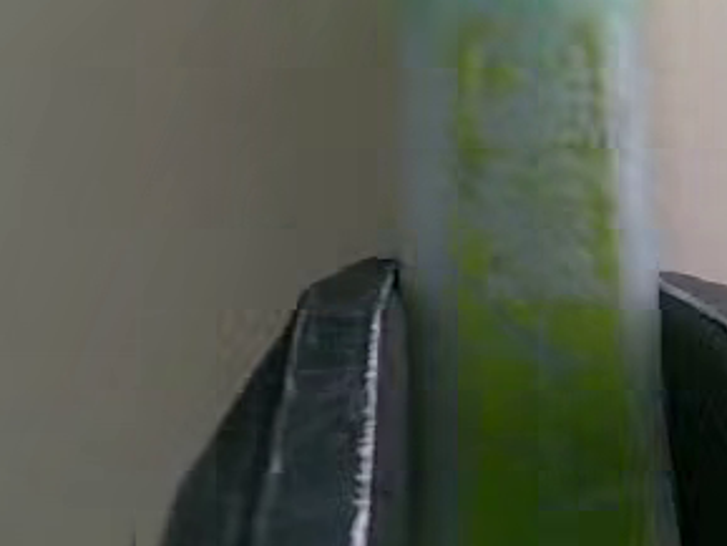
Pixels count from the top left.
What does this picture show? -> A blurry close-up shows a long, clear-looking object with a green and yellow-green middle between two dark gripper fingers, against a plain background.
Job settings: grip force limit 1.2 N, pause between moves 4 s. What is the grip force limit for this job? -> The grip force limit is 1.2 N.
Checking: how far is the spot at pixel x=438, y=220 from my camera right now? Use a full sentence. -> The z-distance from the camera to the spot at pixel x=438, y=220 is 8.7 cm.
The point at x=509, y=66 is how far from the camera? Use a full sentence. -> The point at x=509, y=66 has a depth from the camera of 9.0 cm.
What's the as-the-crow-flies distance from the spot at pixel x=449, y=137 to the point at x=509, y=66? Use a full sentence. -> Measured point to point, the spot at pixel x=449, y=137 and the point at x=509, y=66 are 0.9 cm apart.
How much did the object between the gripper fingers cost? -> The photo can't tell us its price.
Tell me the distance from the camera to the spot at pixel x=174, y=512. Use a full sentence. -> The spot at pixel x=174, y=512 lies at roughly 6.6 cm from the camera.
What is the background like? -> Plain, greyish-beige and blurry
